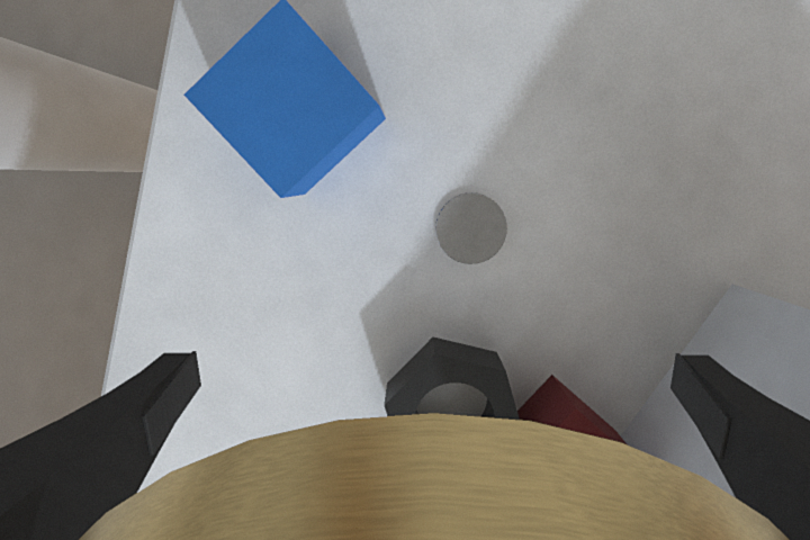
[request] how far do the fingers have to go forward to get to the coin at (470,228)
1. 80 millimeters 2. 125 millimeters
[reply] 1. 80 millimeters
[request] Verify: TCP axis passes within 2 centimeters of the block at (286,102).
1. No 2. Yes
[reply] 1. No
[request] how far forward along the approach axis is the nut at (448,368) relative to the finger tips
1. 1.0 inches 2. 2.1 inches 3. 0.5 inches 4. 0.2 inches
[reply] 2. 2.1 inches
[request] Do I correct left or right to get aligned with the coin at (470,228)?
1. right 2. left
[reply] 1. right
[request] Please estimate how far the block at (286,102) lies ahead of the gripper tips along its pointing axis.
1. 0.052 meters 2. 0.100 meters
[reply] 1. 0.052 meters
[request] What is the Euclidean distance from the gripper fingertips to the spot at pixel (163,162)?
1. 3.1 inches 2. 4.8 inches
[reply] 2. 4.8 inches
